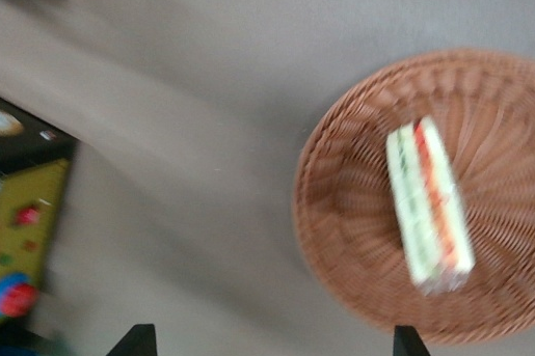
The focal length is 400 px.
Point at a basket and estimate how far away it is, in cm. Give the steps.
Location: (337, 186)
Edge pixels: (439, 343), (476, 49)
Span in pixels = √((476 − 439)² + (343 − 49)²) = 296 px
Physical span ≈ 29.1 cm
Depth = focal length × physical span / span in pixels = 400 × 29.1 / 296 = 39.3 cm
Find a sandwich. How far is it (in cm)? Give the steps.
Location: (430, 207)
Edge pixels: (396, 213), (459, 199)
Span in pixels = √((459 − 396)² + (213 − 199)²) = 65 px
Physical span ≈ 5.4 cm
Depth = focal length × physical span / span in pixels = 400 × 5.4 / 65 = 33.2 cm
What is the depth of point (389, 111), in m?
0.395
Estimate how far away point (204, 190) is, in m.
0.478
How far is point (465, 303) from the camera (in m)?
0.437
